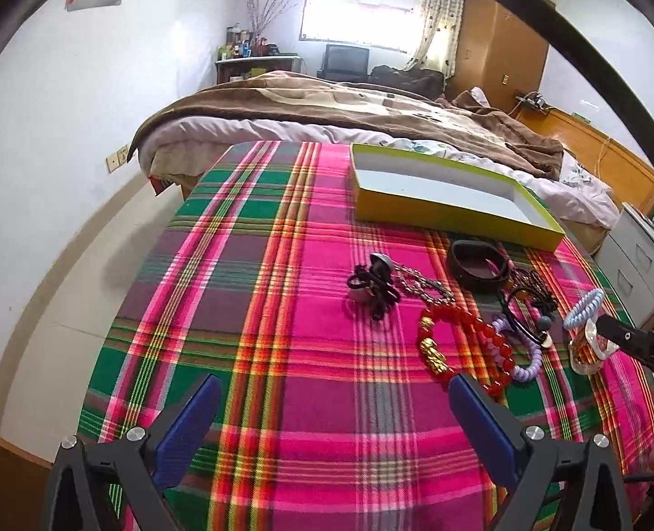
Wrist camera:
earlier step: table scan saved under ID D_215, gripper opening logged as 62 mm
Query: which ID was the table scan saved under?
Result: The table scan was saved under D_215.
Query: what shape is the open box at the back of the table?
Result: Rectangular and shallow
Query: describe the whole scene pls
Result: A bedroom seen from a gripper camera, with two dark jaws with blue pads at the bottom edge. In front is a table with a bright plaid cover, an open yellow-green box with a pale interior, and a cluster of beaded bracelets, coiled hair ties and a black band. Behind it are a bed with a brown blanket, a bright window with a curtain, a wooden cabinet and a white drawer unit.
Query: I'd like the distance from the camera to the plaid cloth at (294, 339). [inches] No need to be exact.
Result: 6
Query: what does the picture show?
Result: A gripper is over a plaid-covered table holding an open shallow box and a pile of bracelets and hair ties, with a bed behind it.
